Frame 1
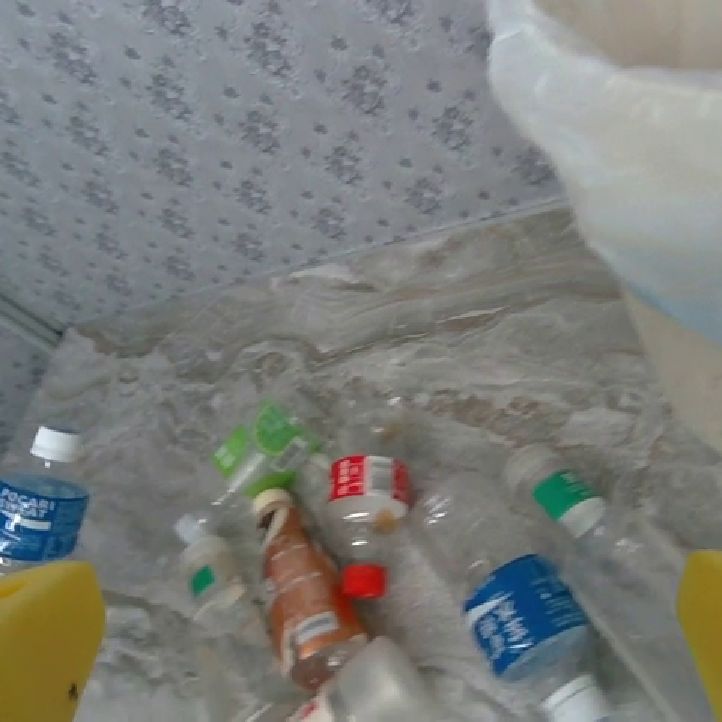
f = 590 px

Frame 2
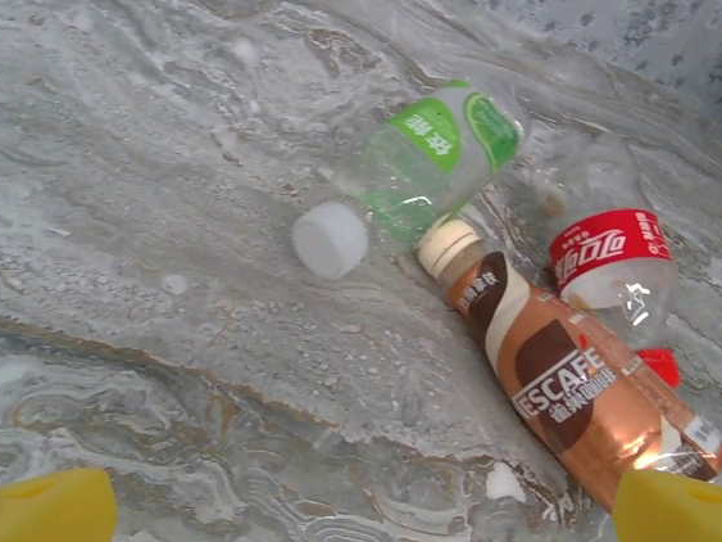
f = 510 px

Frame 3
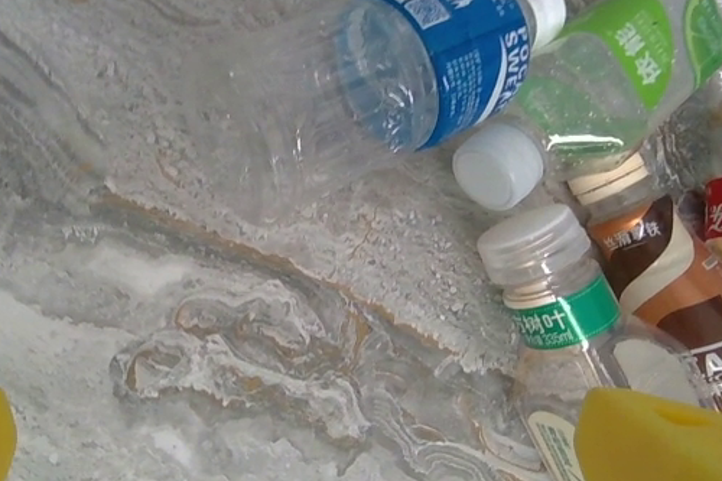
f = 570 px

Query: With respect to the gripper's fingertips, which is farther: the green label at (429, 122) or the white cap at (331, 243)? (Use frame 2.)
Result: the green label
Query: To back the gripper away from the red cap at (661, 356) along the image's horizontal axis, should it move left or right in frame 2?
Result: left
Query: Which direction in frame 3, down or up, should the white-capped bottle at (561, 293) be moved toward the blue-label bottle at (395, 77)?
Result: up
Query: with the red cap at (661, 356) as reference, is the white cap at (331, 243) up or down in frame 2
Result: up
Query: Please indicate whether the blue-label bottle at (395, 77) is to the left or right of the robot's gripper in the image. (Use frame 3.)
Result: right
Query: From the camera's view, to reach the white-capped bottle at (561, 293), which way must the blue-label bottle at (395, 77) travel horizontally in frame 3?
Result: right
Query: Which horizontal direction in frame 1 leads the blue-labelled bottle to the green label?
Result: right
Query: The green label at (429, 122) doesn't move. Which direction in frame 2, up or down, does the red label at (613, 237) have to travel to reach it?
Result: up
